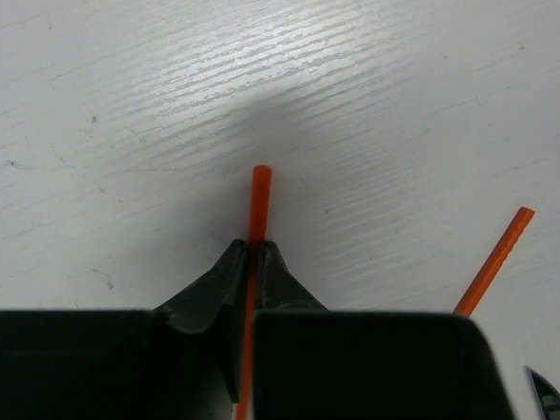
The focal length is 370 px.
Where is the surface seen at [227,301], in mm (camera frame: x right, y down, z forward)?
(-12, 21, 85)

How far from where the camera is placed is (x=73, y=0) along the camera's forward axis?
12.5cm

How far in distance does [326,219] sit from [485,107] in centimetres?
7.2

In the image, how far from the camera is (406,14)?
0.131 meters

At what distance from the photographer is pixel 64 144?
13.7 cm

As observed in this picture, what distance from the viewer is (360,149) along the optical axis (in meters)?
0.142

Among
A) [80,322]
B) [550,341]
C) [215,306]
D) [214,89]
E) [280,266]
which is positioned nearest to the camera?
[80,322]

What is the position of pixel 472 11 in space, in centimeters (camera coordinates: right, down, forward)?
(6.8, -7.0, 13.2)

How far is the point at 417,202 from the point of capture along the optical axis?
0.488ft

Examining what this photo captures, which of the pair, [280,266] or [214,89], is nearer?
[280,266]

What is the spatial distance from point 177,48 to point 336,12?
0.058 metres

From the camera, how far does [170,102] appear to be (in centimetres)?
13.5

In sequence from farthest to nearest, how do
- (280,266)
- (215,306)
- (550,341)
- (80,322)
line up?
(550,341) > (280,266) > (215,306) > (80,322)

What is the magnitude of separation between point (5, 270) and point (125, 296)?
0.165ft

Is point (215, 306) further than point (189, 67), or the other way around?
point (189, 67)

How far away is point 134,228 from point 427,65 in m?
0.127

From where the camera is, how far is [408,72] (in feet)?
0.447

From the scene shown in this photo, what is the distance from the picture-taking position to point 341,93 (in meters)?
0.137

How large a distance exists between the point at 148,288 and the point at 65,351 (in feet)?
0.420

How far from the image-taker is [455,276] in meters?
0.157

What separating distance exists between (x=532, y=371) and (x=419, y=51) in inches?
5.86

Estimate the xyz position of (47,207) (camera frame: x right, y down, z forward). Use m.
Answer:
(-0.092, -0.001, 0.143)

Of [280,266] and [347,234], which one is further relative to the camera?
[347,234]
